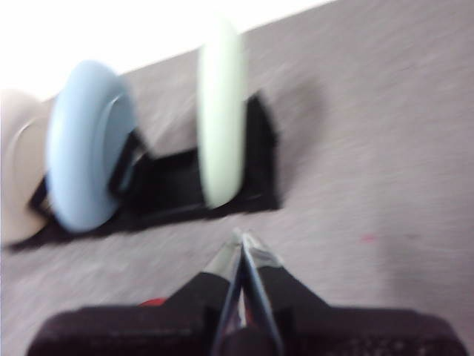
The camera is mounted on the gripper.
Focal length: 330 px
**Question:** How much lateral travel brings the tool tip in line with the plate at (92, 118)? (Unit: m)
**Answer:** 0.140 m to the left

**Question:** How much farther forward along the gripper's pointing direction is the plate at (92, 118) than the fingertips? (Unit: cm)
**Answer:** approximately 19.8 cm

